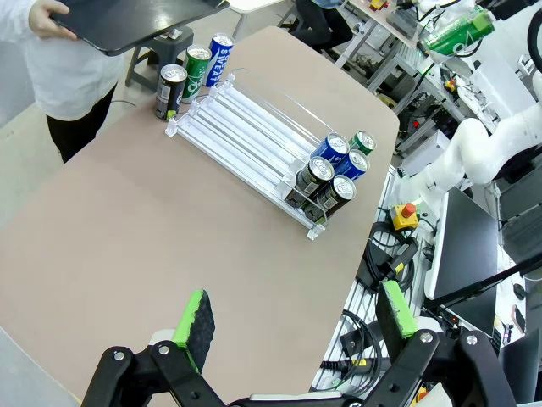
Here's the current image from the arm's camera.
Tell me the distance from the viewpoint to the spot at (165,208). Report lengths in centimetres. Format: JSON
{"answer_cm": 52.3}
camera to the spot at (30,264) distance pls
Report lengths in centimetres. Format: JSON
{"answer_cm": 37.5}
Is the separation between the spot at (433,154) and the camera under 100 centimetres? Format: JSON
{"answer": false}
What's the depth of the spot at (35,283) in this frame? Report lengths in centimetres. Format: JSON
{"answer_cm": 36.8}
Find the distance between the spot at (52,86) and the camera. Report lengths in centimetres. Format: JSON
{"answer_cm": 56.2}
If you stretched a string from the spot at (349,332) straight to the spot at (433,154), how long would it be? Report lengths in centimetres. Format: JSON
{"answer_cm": 185.4}
